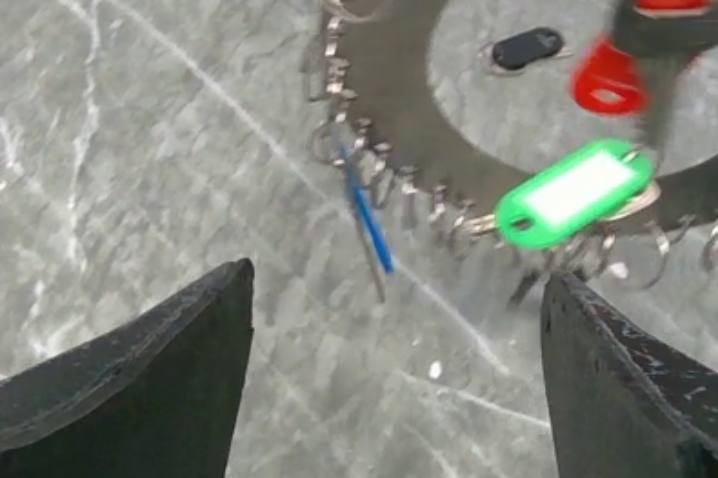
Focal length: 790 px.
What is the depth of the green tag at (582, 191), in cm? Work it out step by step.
True size ≈ 4.1 cm
Opposite edges: (498, 233), (649, 158)
Size in the image = √((649 − 498)² + (233 − 158)²) = 169 px
Depth = focal length × true size / size in the image = 790 × 4.1 / 169 = 19.2 cm
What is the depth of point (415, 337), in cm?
35.7
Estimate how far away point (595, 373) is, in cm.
10.1
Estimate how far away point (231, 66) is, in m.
0.444
